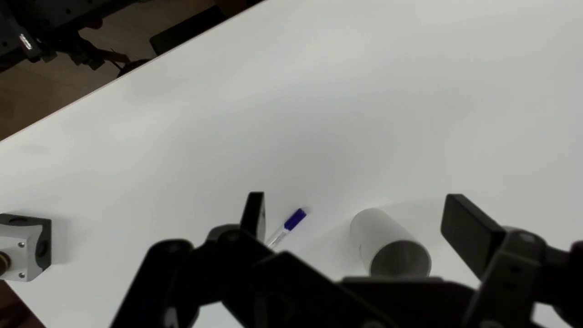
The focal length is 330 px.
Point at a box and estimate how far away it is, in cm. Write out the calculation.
Position in the image: (28, 250)
Opposite edges: (25, 216), (25, 281)
Span in the image = 281 − 216 = 65 px
Physical span ≈ 9.5 cm
Depth = focal length × physical span ÷ span in the image = 330 × 9.5 ÷ 65 = 48.2 cm
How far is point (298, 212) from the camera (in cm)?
53.1
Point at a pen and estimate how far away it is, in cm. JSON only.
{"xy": [294, 219], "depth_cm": 53.1}
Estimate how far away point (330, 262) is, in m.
0.572
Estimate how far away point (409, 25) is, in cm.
48.4
